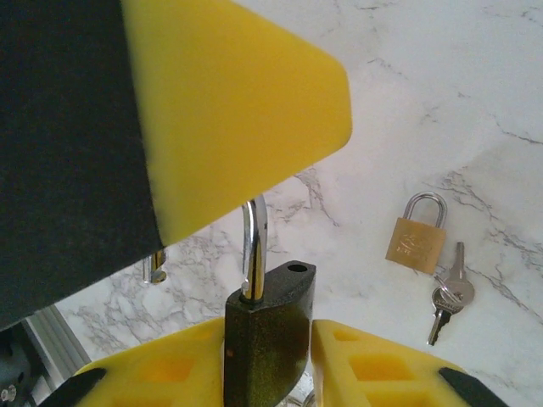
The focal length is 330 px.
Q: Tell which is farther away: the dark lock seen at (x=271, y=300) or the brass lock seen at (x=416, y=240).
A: The brass lock
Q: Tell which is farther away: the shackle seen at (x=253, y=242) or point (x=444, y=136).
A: Point (x=444, y=136)
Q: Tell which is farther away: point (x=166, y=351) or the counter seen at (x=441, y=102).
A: The counter seen at (x=441, y=102)
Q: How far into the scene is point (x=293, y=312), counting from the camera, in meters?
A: Around 0.084 m
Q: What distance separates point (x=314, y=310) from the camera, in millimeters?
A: Around 201 mm
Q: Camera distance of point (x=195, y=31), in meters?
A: Around 0.041 m
